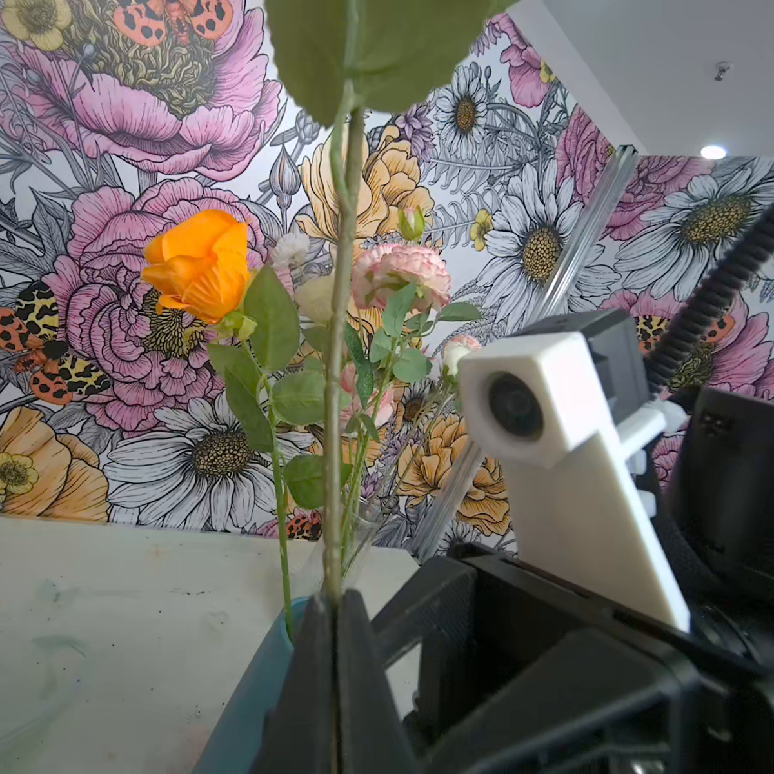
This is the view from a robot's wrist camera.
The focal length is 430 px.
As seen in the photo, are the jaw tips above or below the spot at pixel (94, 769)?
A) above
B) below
A) above
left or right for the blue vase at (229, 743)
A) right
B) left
B) left
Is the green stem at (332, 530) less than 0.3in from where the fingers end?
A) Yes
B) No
B) No
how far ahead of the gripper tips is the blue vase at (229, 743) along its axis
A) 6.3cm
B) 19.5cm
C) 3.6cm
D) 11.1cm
D) 11.1cm
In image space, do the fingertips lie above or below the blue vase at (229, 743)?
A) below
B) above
B) above
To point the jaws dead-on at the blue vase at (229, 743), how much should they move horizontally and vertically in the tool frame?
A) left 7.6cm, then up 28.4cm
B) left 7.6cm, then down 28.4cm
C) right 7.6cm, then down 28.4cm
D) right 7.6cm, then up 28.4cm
B) left 7.6cm, then down 28.4cm
